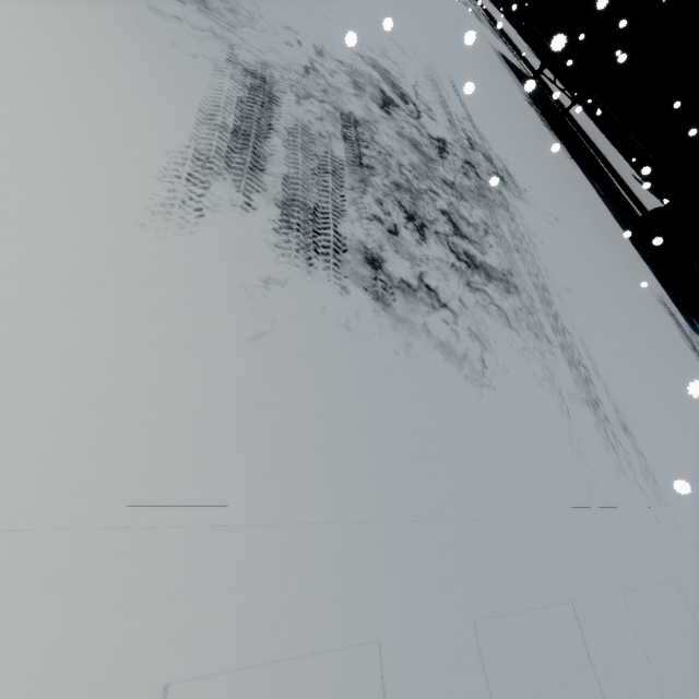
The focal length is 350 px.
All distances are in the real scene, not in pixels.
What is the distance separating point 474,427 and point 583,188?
9.81 m

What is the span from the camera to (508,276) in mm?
4008

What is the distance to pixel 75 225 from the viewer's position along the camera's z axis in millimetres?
1750

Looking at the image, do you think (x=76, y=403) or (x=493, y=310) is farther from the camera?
(x=493, y=310)

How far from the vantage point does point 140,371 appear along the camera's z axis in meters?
1.56

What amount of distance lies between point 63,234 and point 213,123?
5.25ft

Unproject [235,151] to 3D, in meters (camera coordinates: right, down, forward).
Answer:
(-0.87, -1.52, 2.68)

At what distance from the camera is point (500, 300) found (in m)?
3.62

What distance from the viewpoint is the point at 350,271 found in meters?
2.64

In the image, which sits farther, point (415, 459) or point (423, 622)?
point (415, 459)

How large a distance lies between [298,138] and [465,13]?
65.9 feet

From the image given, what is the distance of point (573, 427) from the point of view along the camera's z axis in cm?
313

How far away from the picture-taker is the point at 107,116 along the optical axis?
221cm

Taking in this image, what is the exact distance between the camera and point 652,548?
2.79m

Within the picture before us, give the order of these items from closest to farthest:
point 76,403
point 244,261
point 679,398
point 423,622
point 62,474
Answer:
point 62,474
point 76,403
point 423,622
point 244,261
point 679,398

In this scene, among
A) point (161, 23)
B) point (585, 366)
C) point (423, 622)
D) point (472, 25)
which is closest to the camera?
point (423, 622)

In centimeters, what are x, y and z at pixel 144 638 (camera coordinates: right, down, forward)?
(-68, 95, 116)

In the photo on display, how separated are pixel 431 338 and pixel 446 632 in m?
1.80

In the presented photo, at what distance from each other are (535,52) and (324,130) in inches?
1171

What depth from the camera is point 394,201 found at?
3.56 metres

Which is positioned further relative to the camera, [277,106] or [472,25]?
[472,25]

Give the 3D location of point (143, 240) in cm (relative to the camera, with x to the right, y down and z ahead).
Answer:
(-112, -59, 189)

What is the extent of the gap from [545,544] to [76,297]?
300cm
